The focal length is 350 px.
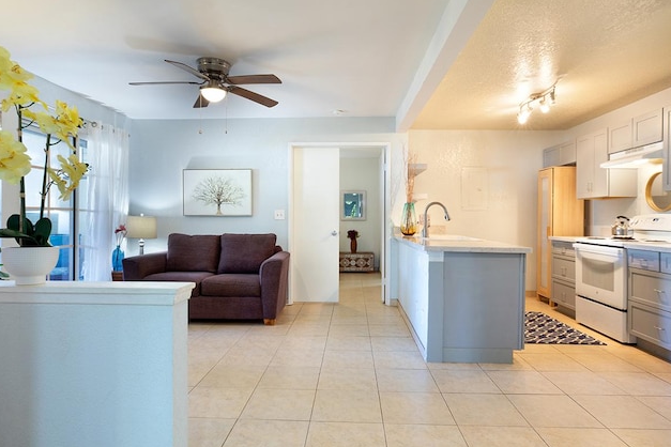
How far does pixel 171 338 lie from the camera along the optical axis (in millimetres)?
1077

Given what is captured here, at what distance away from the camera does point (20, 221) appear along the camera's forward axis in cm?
112

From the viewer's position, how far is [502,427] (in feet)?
5.85

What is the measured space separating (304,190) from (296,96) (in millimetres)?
1241

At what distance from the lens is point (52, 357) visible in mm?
1100

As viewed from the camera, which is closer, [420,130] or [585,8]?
[585,8]

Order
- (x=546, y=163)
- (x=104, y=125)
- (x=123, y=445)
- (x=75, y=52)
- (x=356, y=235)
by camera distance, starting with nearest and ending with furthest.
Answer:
(x=123, y=445)
(x=75, y=52)
(x=104, y=125)
(x=546, y=163)
(x=356, y=235)

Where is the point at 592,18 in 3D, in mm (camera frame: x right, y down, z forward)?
(1602, -1278, 2167)

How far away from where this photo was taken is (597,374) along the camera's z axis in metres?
2.43

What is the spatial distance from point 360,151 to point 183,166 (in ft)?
10.6

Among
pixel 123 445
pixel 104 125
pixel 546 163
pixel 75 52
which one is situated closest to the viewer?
pixel 123 445

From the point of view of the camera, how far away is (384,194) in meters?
4.47

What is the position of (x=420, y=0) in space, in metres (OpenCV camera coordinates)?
(0.50, -1.31, 2.04)

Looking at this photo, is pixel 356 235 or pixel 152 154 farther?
pixel 356 235

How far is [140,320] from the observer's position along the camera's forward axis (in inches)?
42.5

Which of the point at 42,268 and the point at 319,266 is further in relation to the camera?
the point at 319,266

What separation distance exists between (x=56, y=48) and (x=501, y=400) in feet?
12.9

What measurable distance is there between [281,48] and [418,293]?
224cm

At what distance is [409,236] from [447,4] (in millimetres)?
2226

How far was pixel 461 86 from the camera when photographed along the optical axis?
329 cm

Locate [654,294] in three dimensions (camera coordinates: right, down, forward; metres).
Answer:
(2.53, 0.56, 2.74)

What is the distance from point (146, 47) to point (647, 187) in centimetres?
480

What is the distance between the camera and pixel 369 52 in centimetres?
270
